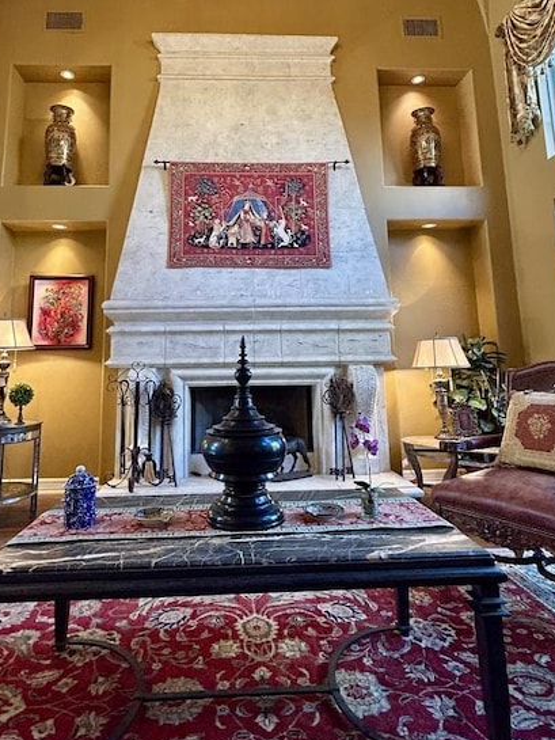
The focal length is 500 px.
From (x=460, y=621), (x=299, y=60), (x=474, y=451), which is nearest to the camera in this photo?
(x=460, y=621)

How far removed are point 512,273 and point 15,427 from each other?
4.59 metres

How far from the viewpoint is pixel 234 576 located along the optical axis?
141 cm

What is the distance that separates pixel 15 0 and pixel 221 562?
564 cm

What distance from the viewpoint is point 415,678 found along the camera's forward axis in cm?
194

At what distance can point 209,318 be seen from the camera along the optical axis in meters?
4.26

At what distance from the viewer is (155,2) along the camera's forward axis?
440cm

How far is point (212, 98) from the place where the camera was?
4.37 metres

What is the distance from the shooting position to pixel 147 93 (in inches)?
174

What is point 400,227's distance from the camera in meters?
5.00

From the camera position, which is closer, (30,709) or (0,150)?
(30,709)

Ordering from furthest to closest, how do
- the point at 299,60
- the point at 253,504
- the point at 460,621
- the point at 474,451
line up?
the point at 299,60 → the point at 474,451 → the point at 460,621 → the point at 253,504

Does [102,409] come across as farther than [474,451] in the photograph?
Yes

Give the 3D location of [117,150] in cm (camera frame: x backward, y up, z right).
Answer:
(-440, 213, -155)

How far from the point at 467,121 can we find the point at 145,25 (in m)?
3.47

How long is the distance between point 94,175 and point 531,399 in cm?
435

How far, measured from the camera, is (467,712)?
1773mm

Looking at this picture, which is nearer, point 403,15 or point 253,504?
point 253,504

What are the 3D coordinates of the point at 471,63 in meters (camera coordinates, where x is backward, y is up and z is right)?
(-4.84, 3.17, 1.99)

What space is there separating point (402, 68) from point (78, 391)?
179 inches

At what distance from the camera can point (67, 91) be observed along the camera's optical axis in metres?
4.70

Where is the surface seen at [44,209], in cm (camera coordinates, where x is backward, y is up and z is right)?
(-435, 152, -221)

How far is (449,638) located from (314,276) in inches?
115
